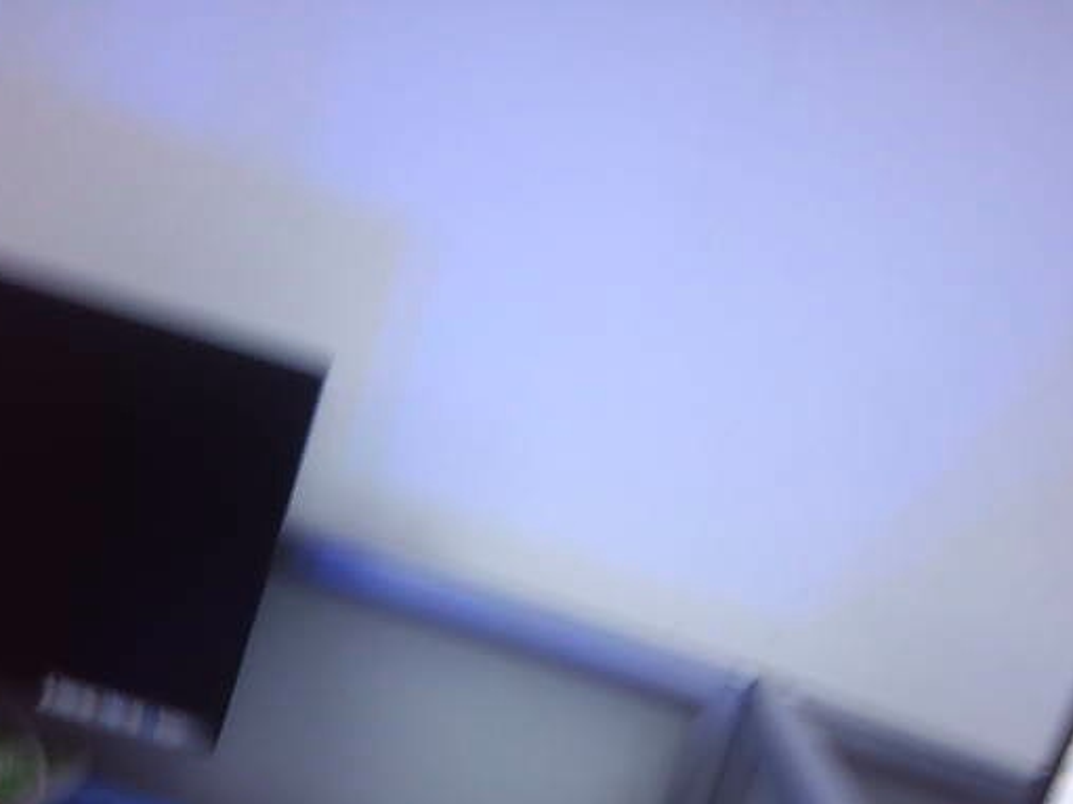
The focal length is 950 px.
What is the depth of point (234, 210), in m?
0.815
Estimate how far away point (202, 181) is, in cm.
81.3
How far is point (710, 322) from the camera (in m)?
0.811
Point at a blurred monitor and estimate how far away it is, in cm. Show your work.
Pixel: (93, 506)
Edges: (5, 675), (115, 310)
Span in the image = √((115 - 5)² + (675 - 310)²) = 381 px
True span ≈ 29.9 cm
Depth = focal length × true span / span in the image = 950 × 29.9 / 381 = 74.6 cm
